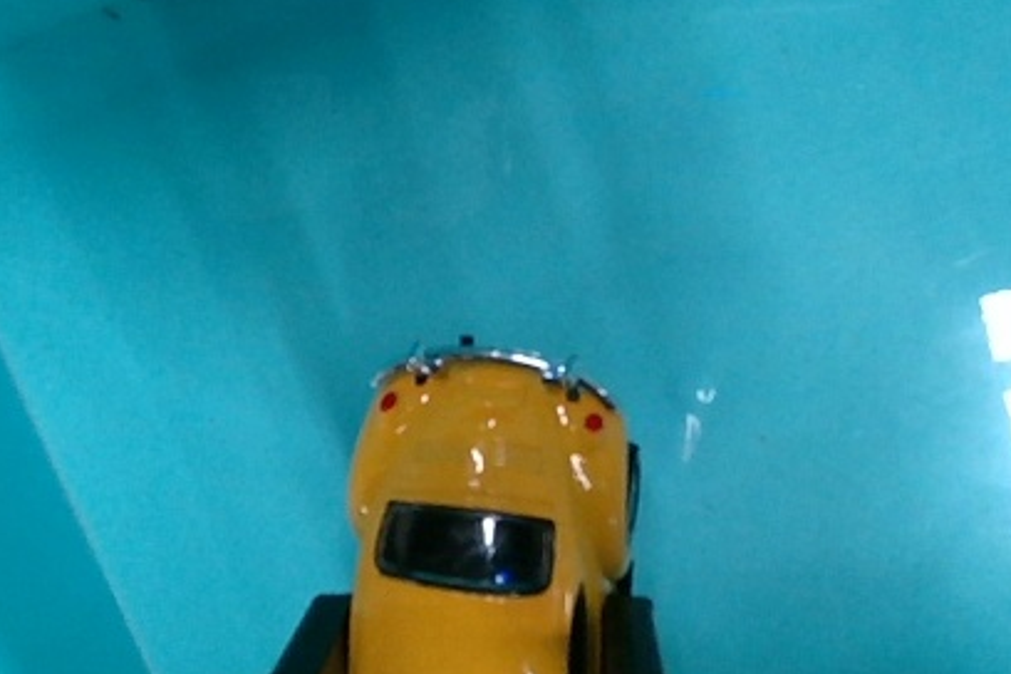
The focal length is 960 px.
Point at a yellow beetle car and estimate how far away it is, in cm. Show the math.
Location: (496, 462)
Opposite edges: (352, 606), (601, 623)
Apparent size = √((601 − 352)² + (623 − 606)²) = 250 px
Physical size ≈ 3.8 cm
Distance = focal length × physical size ÷ apparent size = 960 × 3.8 ÷ 250 = 14.6 cm
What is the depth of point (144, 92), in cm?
19.7
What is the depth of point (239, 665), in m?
0.233
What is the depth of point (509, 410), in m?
0.145
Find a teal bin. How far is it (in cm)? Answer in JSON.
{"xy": [843, 75], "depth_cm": 17.4}
